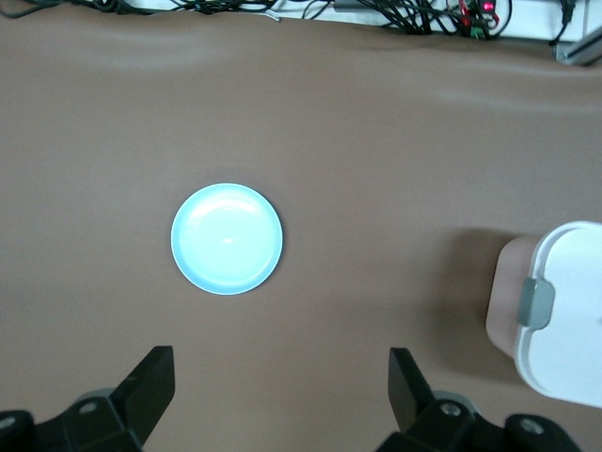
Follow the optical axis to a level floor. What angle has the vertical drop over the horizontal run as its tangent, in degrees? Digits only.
90
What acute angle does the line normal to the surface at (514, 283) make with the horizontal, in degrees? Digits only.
11
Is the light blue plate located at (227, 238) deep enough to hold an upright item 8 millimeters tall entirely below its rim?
yes
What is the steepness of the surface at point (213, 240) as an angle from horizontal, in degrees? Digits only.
1
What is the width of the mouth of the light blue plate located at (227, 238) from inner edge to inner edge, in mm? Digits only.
172
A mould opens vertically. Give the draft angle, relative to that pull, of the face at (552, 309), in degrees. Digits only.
84
